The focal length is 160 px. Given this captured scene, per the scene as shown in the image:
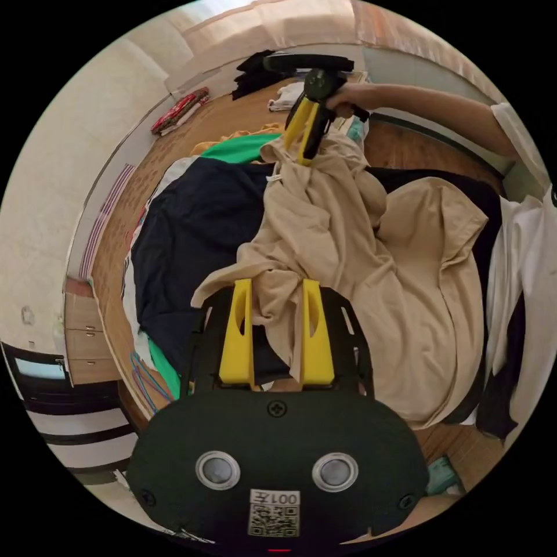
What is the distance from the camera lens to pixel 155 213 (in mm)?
450

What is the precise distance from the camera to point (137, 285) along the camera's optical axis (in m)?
0.39

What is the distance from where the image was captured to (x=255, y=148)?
375 mm

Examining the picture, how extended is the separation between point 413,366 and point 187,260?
48.7 cm

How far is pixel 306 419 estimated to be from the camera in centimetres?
4.2

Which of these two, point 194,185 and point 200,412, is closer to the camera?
point 200,412

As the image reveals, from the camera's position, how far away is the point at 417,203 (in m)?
0.19

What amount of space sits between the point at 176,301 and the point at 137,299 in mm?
189

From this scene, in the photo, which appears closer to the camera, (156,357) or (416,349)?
(416,349)

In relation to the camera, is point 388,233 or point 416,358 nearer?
point 416,358

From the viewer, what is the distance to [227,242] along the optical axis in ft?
1.08

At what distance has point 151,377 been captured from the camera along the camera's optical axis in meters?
0.43

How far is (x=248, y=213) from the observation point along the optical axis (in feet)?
1.06

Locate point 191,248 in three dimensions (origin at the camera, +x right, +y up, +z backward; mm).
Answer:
(-226, 84, -366)

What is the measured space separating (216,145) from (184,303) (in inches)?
19.54

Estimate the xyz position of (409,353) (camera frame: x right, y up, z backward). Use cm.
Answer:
(17.2, -9.6, -16.7)

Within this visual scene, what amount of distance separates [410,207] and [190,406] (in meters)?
0.34

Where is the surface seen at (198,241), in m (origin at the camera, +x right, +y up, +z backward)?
(-0.202, 0.099, -0.360)

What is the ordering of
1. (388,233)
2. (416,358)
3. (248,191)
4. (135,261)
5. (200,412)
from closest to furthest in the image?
(200,412) → (416,358) → (388,233) → (248,191) → (135,261)

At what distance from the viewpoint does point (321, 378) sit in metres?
0.06

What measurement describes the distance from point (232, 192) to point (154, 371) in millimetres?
643

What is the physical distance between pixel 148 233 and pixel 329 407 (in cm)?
66.3

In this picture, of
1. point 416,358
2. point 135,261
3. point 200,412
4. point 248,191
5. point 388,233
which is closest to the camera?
point 200,412
